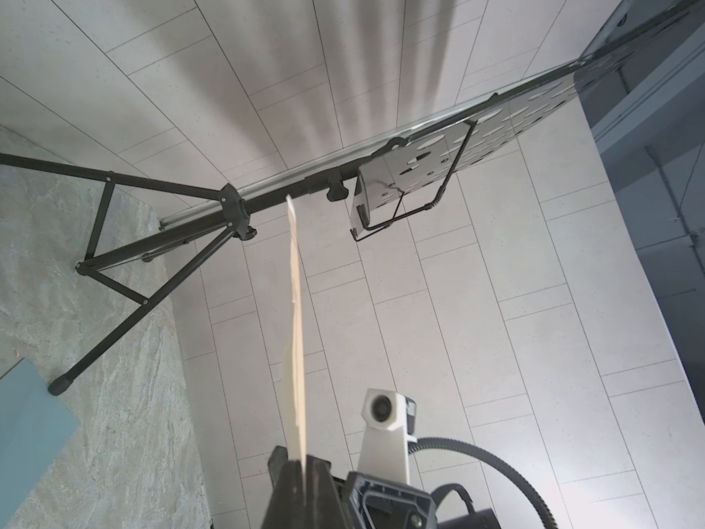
Pick the farther one: the surface at (x=396, y=53) or the surface at (x=179, y=22). Between the surface at (x=396, y=53) and the surface at (x=179, y=22), the more distant from the lens is the surface at (x=396, y=53).
Who's farther from the camera here, the surface at (x=55, y=15) or the surface at (x=128, y=278)? As for the surface at (x=55, y=15) and the surface at (x=128, y=278), the farther away is the surface at (x=128, y=278).
In this image, which is closer: the surface at (x=94, y=253) or the surface at (x=440, y=309)? Looking at the surface at (x=94, y=253) and the surface at (x=440, y=309), the camera sits closer to the surface at (x=94, y=253).
Quick one: depth of the surface at (x=251, y=8) in mm? The camera is separated from the surface at (x=251, y=8) by 404 mm.
Kindly provide the distance between the surface at (x=396, y=53) and the surface at (x=440, y=309). Use mm. The surface at (x=396, y=53) and the surface at (x=440, y=309) are 444 mm apart.
